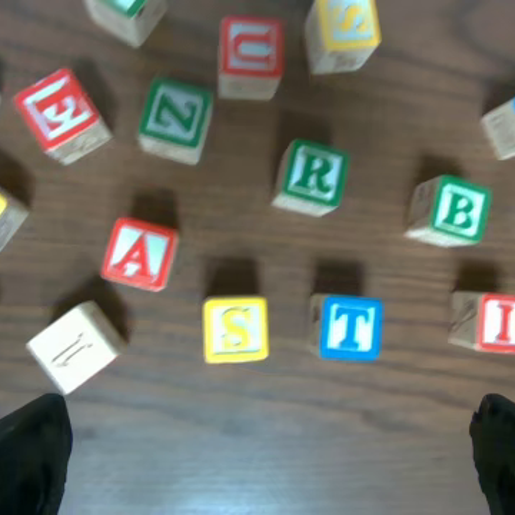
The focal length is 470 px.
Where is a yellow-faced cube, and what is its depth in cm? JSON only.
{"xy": [233, 314], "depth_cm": 22.4}
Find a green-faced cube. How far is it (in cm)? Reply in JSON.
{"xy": [451, 202], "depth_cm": 24.2}
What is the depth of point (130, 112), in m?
0.25
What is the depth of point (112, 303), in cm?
24.5
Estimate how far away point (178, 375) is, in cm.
24.9
